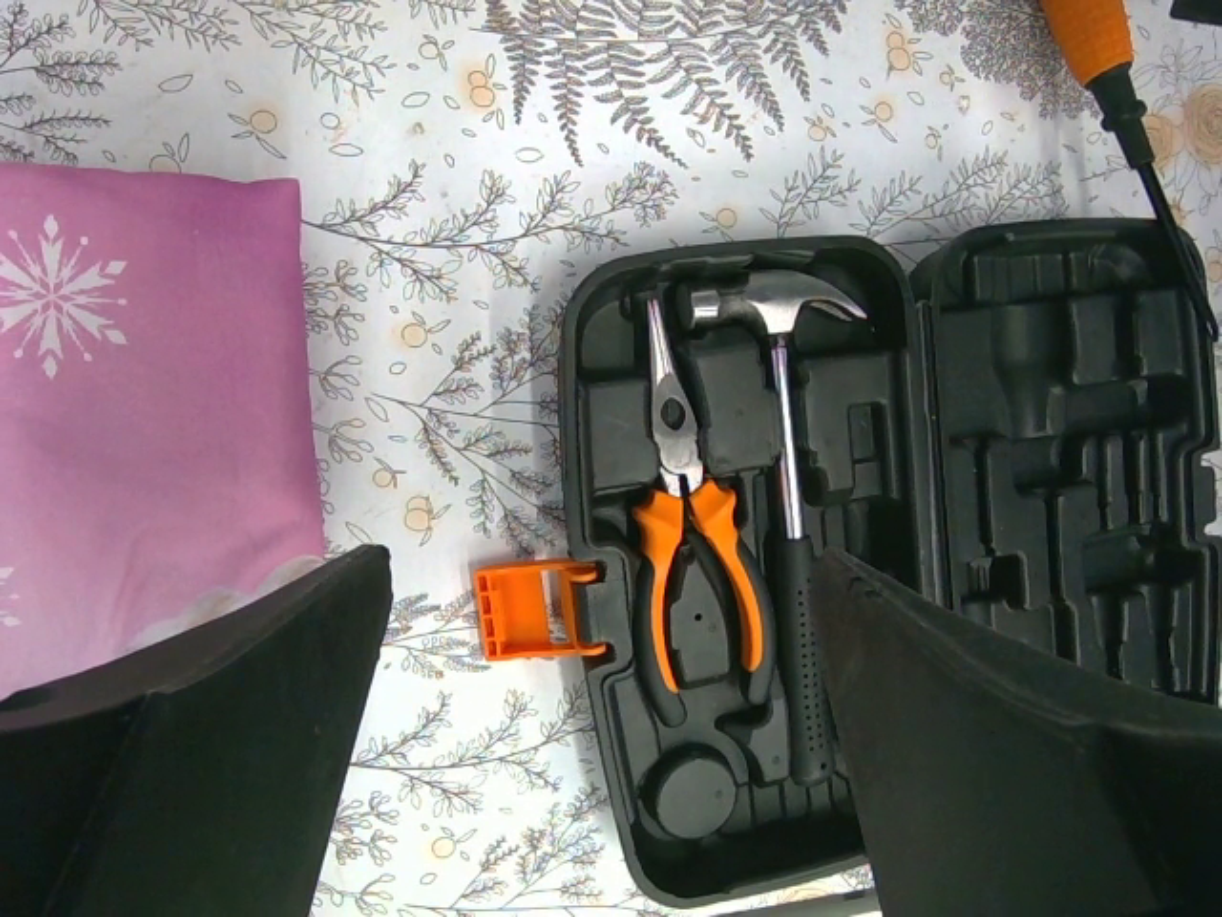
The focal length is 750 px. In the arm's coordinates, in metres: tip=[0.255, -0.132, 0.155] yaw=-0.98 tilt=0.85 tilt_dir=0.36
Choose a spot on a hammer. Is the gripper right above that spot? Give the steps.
Hammer: at (770, 300)
Going straight down, the gripper lands at: (509, 494)
Error right in the image ≈ 0.097 m
Error up in the image ≈ 0.075 m
Image right, in the arm's axes = (cos(yaw), sin(yaw)) = (cos(-0.98), sin(-0.98)) = (0.557, -0.830)
Image up, in the arm's axes = (-sin(yaw), cos(yaw)) = (0.830, 0.557)
Move = error right × image right + error up × image up = 0.097 × (0.557, -0.830) + 0.075 × (0.830, 0.557) = (0.116, -0.039) m
Target = tip + move = (0.255, -0.132) + (0.116, -0.039) = (0.371, -0.171) m
Distance to move = √(0.116² + (-0.039)²) = 0.122 m
Lined up (within 0.02 m)? 0.122 ≥ 0.02, so no
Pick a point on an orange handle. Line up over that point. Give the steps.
Orange handle: at (711, 501)
Going straight down, the gripper lands at: (509, 494)
Error right in the image ≈ 0.073 m
Error up in the image ≈ -0.002 m
Image right, in the arm's axes = (cos(yaw), sin(yaw)) = (cos(-0.98), sin(-0.98)) = (0.557, -0.830)
Image up, in the arm's axes = (-sin(yaw), cos(yaw)) = (0.830, 0.557)
Move = error right × image right + error up × image up = 0.073 × (0.557, -0.830) + (-0.002) × (0.830, 0.557) = (0.039, -0.062) m
Target = tip + move = (0.255, -0.132) + (0.039, -0.062) = (0.294, -0.194) m
Distance to move = √(0.039² + (-0.062)²) = 0.073 m
Lined up to begin with (within 0.02 m)? 0.073 ≥ 0.02, so no
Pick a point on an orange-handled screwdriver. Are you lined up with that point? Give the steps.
Orange-handled screwdriver: at (1093, 37)
Going straight down, the gripper lands at: (509, 494)
Error right in the image ≈ 0.244 m
Error up in the image ≈ 0.192 m
Image right, in the arm's axes = (cos(yaw), sin(yaw)) = (cos(-0.98), sin(-0.98)) = (0.557, -0.830)
Image up, in the arm's axes = (-sin(yaw), cos(yaw)) = (0.830, 0.557)
Move = error right × image right + error up × image up = 0.244 × (0.557, -0.830) + 0.192 × (0.830, 0.557) = (0.295, -0.096) m
Target = tip + move = (0.255, -0.132) + (0.295, -0.096) = (0.550, -0.228) m
Distance to move = √(0.295² + (-0.096)²) = 0.310 m
Lined up (within 0.02 m)? 0.310 ≥ 0.02, so no
